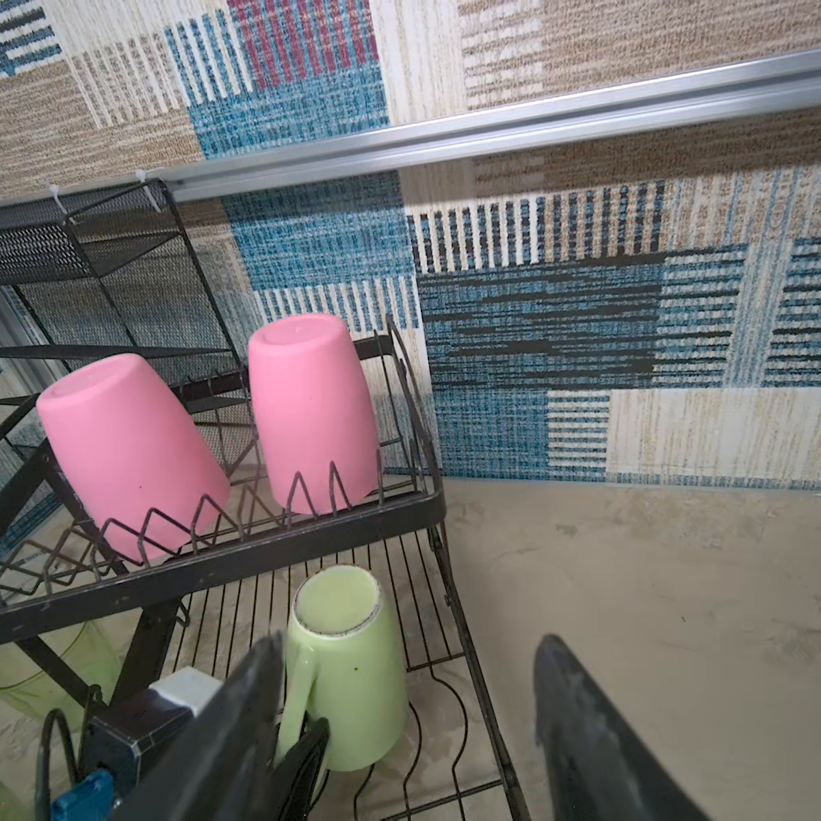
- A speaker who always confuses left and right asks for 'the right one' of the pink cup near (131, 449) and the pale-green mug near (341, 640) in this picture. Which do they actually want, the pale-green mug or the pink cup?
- the pink cup
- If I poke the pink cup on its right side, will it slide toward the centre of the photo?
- no
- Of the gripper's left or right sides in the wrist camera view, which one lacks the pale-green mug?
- right
